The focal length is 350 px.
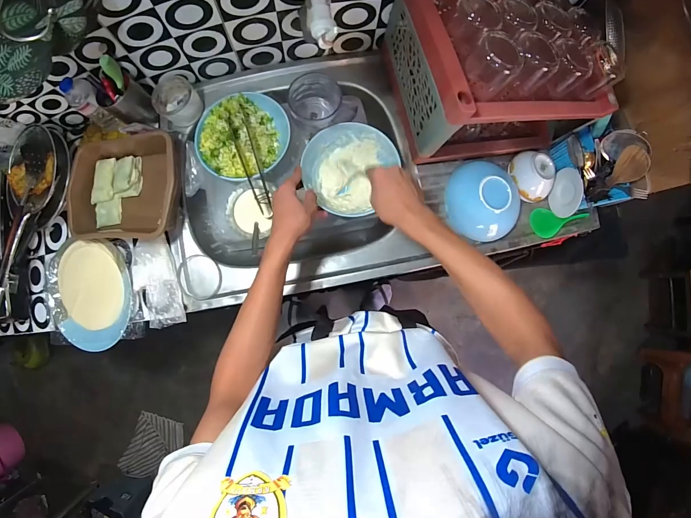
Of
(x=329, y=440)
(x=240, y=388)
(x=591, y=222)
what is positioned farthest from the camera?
(x=591, y=222)

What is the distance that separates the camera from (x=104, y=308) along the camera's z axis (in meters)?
0.66

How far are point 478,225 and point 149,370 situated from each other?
74.98 inches

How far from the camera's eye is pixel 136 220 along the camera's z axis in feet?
2.26

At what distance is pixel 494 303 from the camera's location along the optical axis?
16.58 inches

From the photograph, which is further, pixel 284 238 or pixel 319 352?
pixel 284 238

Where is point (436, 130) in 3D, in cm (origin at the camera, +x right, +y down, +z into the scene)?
(15.4, -21.5, 55.0)

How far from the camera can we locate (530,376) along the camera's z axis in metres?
0.33

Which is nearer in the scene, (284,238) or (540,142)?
(284,238)

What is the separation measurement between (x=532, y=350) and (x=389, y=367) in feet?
0.61

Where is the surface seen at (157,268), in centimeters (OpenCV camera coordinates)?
(-38.1, 2.2, 64.2)

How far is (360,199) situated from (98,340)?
66.9 centimetres

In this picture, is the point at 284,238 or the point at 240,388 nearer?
the point at 240,388

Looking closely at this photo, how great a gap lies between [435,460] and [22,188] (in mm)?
984

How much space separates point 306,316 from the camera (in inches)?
59.80

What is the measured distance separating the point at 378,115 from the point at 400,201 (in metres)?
0.33

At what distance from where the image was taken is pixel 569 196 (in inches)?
26.80

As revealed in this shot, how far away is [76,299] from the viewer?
2.151 feet

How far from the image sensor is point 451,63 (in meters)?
0.43

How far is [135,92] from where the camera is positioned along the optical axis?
567 millimetres

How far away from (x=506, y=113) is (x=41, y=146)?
0.98 m

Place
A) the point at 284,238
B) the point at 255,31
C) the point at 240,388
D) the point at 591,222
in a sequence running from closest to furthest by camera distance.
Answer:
the point at 240,388, the point at 284,238, the point at 255,31, the point at 591,222

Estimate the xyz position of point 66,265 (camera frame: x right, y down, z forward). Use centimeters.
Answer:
(-67.5, 2.3, 65.9)
